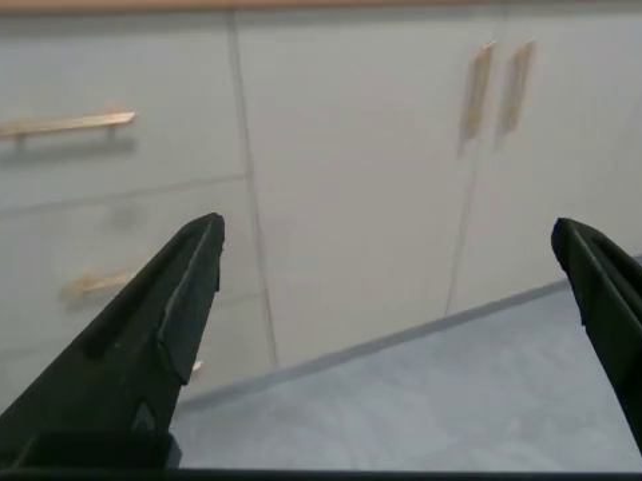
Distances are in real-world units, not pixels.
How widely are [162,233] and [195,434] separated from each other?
459mm

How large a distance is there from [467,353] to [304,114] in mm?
699

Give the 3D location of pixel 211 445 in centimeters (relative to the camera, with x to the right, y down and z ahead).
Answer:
(-21.1, 40.2, 87.4)

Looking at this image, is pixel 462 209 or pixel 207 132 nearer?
pixel 207 132

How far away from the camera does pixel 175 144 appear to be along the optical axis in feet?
1.99

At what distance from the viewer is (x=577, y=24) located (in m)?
0.71

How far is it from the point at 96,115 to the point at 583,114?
2.845 ft

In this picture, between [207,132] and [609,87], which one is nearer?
[207,132]

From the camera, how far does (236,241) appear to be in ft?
2.39

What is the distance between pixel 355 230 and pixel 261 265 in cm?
18.3

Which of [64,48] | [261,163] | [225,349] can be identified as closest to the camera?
[64,48]

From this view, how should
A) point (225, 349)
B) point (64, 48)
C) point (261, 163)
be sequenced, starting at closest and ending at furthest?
point (64, 48) < point (261, 163) < point (225, 349)

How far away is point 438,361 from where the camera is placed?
3.294 ft

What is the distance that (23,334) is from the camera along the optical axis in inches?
26.98

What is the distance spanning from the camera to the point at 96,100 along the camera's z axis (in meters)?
0.54

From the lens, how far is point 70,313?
691 millimetres

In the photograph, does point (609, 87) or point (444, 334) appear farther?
point (444, 334)

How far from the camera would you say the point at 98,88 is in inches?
21.09

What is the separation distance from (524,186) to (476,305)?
0.36 metres

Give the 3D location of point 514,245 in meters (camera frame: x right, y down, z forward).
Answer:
(0.469, 0.011, 1.020)

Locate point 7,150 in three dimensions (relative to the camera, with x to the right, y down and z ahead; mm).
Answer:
(-363, -105, 539)

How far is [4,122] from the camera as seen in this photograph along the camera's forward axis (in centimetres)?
52.3

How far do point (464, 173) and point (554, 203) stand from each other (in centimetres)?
30.9
